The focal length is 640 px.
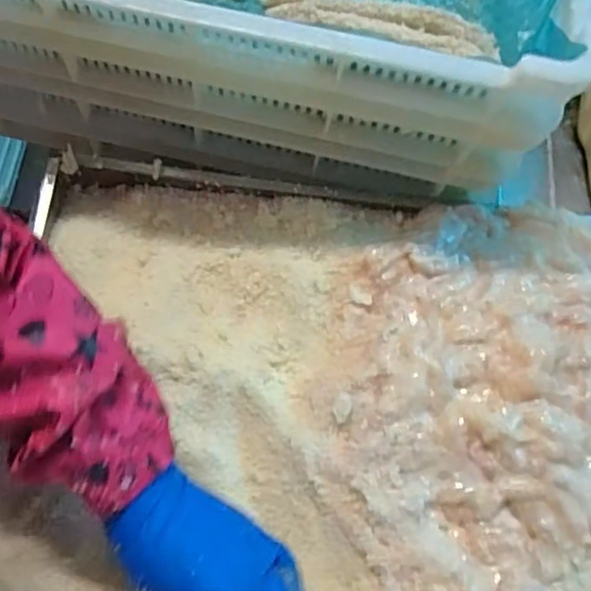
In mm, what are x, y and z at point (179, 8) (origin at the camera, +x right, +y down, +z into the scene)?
(-72, -178, 374)

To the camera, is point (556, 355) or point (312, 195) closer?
point (556, 355)

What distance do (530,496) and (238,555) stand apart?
0.585 feet

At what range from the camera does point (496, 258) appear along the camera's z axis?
1.562 feet

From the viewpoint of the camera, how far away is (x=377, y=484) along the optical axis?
1.357 feet

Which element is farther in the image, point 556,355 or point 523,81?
point 556,355

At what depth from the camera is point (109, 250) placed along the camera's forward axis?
0.49 m

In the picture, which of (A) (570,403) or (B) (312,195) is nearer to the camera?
(A) (570,403)

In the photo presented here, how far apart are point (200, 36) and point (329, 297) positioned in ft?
0.67

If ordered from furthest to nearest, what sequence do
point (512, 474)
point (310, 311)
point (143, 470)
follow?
point (310, 311), point (512, 474), point (143, 470)

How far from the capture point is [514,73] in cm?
36.8

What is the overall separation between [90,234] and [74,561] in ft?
0.76

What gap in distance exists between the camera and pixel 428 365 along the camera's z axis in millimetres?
439

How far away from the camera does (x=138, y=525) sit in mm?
340

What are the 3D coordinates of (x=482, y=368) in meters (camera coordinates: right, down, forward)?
(0.118, 0.044, 0.434)

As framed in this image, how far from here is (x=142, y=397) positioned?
0.36m

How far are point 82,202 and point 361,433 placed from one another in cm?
28.7

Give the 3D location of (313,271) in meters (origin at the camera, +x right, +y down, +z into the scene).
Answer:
(0.011, -0.020, 0.483)

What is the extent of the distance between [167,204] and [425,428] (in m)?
0.26

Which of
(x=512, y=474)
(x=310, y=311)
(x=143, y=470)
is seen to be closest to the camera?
(x=143, y=470)

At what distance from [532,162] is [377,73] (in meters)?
0.31

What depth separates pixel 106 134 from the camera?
53.5cm

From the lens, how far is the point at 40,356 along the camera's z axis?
12.52 inches
